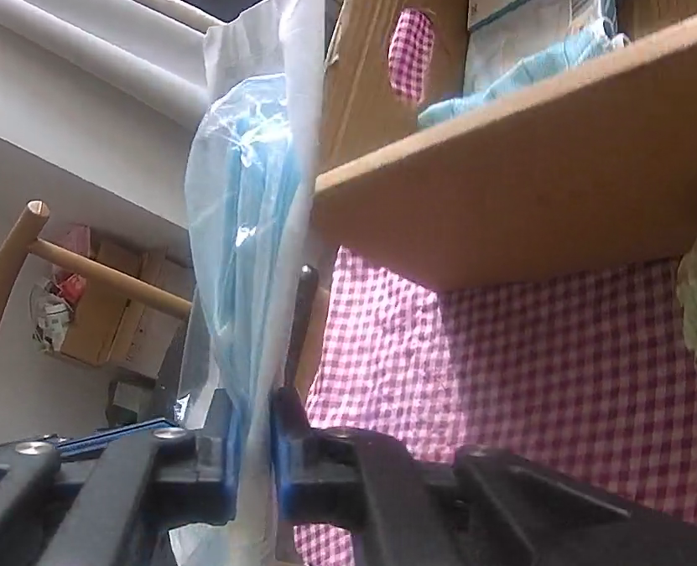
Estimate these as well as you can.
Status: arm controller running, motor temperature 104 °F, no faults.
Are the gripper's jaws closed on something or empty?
They are closed on something.
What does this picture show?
A dark gripper holds a clear plastic packet with something light blue inside, near a cardboard-coloured shelf and red-and-white checked cloth.
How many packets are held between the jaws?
There is one packet between the jaws.
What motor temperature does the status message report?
104 °F
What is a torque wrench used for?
It is used to tighten a bolt or nut to a set torque.
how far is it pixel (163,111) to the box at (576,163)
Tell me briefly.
Estimated: 1144 mm.
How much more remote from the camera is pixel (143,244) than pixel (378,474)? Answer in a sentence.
Pixel (143,244) is farther by 1386 mm.
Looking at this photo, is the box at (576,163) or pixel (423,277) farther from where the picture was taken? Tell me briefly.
Probably pixel (423,277).
